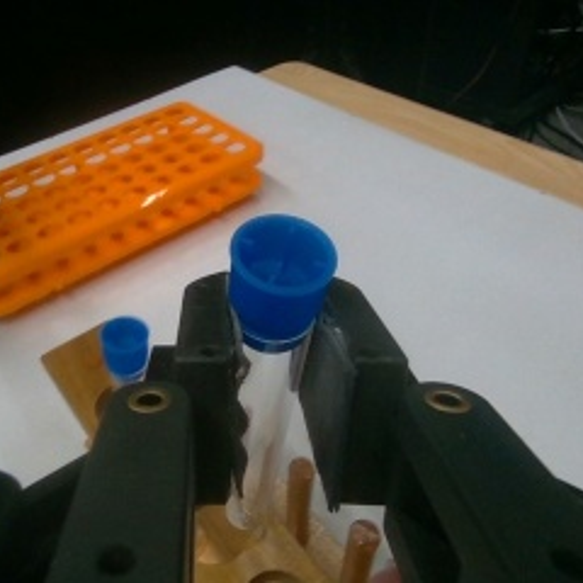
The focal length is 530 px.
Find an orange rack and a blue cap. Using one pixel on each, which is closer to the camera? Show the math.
Orange rack: at (108, 195), depth ≈ 38.4 cm
Blue cap: at (282, 248), depth ≈ 7.2 cm
Comparison: 7.2 < 38.4
Closer: blue cap
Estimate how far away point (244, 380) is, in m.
0.09
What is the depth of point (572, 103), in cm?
179.6
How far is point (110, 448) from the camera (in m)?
0.06
